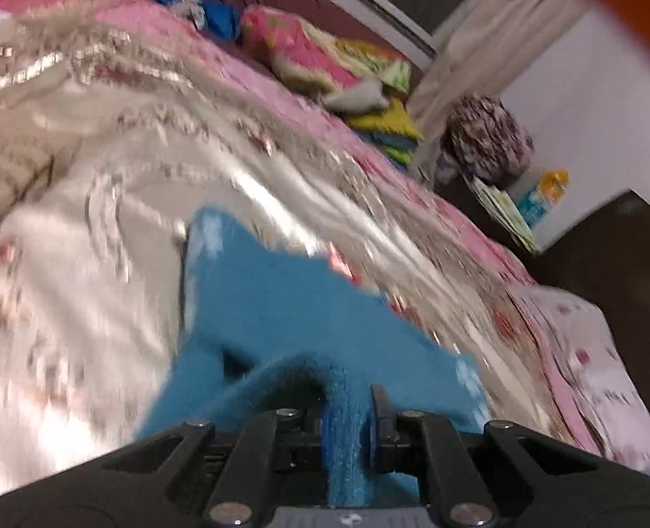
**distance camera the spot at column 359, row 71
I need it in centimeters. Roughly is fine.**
About 170 centimeters

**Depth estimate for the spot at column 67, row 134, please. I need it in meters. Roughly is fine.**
About 0.31 meters

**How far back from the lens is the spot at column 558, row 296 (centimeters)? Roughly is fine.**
About 103 centimeters

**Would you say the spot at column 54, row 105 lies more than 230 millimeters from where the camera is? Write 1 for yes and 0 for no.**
1

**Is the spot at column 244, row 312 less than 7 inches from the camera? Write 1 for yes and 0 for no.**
0

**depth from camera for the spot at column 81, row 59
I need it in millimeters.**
About 498 millimeters

